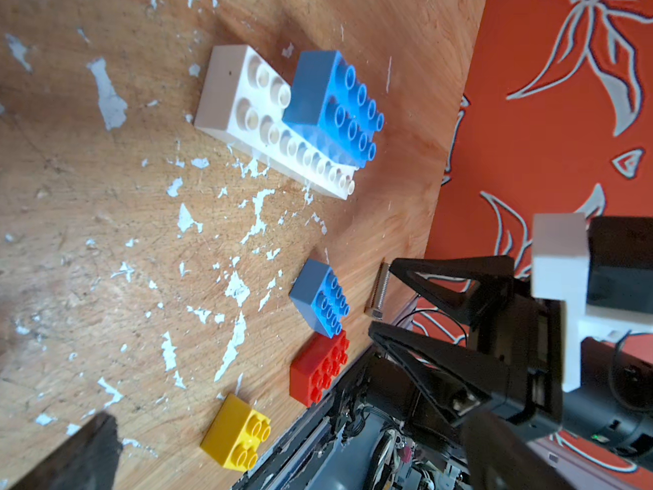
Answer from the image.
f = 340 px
After a quarter turn clockwise of the image, which of the white lego brick at x=245, y=95 or the yellow brick at x=239, y=430 lies closer to the right edge?
(a) the yellow brick
(b) the white lego brick
b
If the white lego brick at x=245, y=95 were picked up and set down right beside the yellow brick at x=239, y=430, would it have moved mostly away from the camera or toward the camera?
(a) away from the camera
(b) toward the camera
a
